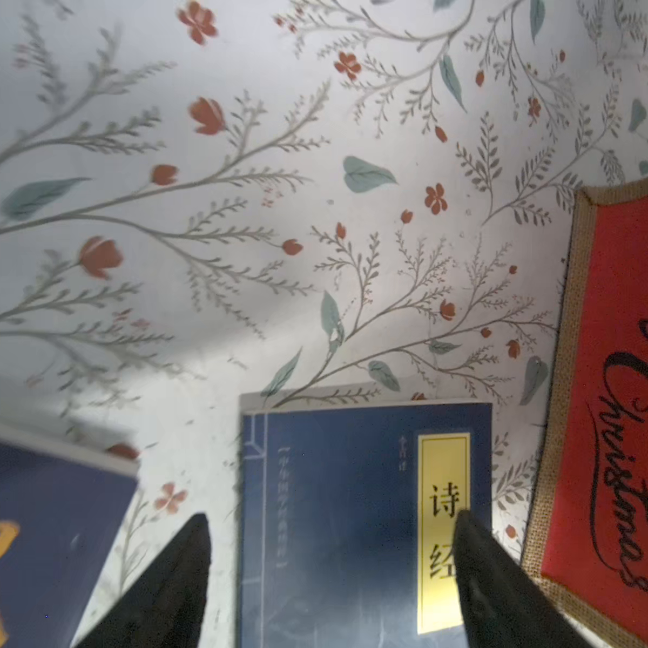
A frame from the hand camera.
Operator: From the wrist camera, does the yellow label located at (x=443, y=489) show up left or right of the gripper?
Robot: Going by the photo, right.
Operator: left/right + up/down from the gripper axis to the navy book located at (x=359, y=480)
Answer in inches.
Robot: The gripper should go 0.6 in right and 2.1 in down.
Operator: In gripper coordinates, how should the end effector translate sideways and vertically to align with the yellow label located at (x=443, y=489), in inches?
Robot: Move 2.3 in right and 2.8 in down.
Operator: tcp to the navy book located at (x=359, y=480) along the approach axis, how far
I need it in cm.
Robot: About 6.2 cm.
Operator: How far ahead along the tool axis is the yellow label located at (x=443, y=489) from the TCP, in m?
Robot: That'd be 0.071 m.
